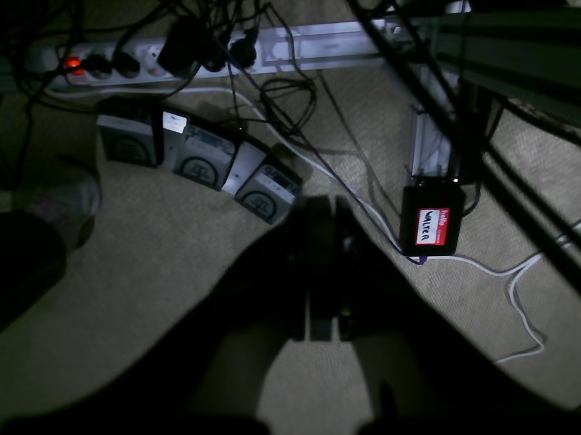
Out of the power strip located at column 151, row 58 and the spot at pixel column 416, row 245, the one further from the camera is the spot at pixel column 416, row 245.
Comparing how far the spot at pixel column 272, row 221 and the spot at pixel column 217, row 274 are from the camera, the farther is the spot at pixel column 217, row 274.
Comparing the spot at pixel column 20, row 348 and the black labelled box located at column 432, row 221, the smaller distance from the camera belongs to the black labelled box located at column 432, row 221.
